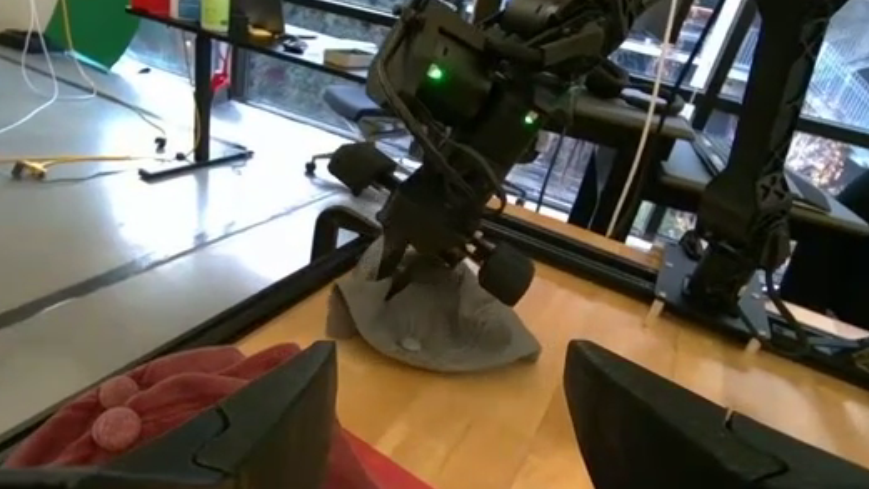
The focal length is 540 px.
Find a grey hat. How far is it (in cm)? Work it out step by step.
Location: (442, 327)
Endpoints: (336, 285), (539, 344)
Apparent size = sqrt((539 - 336)^2 + (344 - 285)^2) = 211 px
True size: about 19.7 cm
Distance from the camera = focal length * true size / apparent size = 540 * 19.7 / 211 = 50.4 cm
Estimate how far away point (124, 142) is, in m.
3.059
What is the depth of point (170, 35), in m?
4.073
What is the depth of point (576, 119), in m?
0.985
